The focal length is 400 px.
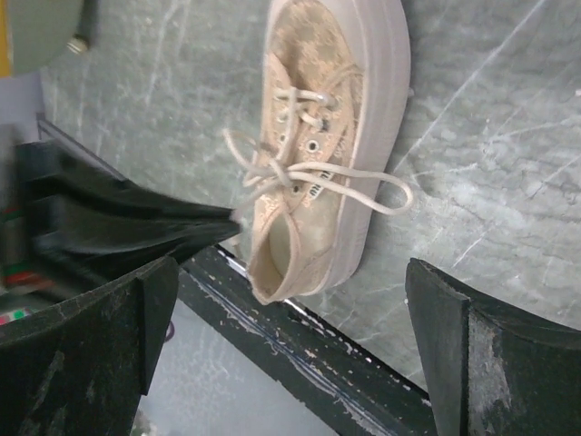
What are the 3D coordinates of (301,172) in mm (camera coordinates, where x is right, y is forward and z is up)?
(8, 268, 31)

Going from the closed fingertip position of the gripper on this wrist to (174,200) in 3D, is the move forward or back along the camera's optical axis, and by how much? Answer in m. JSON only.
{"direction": "forward", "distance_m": 0.079}

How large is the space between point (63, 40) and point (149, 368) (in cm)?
49.4

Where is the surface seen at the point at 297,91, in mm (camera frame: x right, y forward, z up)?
(5, 257, 83)

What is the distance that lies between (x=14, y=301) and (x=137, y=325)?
0.09 meters

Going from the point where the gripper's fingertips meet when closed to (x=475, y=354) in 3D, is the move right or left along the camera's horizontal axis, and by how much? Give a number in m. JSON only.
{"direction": "right", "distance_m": 0.041}

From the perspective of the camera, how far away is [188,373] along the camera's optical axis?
0.60 m

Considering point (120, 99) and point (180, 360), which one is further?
point (180, 360)

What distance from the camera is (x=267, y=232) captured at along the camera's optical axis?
11.71 inches

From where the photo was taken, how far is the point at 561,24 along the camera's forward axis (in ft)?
0.65

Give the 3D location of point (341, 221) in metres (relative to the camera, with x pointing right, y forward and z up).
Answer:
(0.037, 0.279, -0.002)

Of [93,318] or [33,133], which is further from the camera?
[33,133]

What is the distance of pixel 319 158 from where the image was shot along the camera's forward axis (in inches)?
10.31

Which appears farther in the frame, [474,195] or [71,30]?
[71,30]

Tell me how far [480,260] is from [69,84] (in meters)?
0.60

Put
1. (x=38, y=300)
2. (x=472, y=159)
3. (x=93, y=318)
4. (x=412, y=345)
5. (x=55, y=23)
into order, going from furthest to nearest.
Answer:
(x=55, y=23)
(x=412, y=345)
(x=472, y=159)
(x=38, y=300)
(x=93, y=318)

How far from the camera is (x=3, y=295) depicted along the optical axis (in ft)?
0.55

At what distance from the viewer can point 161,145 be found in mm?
478

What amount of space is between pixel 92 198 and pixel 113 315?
104 millimetres

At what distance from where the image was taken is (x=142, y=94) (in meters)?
0.47

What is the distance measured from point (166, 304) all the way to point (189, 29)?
1.087ft

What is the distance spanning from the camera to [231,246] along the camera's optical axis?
1.453ft

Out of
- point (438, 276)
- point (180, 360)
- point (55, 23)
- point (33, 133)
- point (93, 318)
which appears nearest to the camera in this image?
point (93, 318)

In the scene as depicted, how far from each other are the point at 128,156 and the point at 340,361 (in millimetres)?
379

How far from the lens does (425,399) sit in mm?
327

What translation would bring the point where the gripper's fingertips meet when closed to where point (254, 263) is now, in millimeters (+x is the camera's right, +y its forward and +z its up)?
(-27, 149, -16)

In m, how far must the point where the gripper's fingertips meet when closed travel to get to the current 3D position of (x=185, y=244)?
0.11
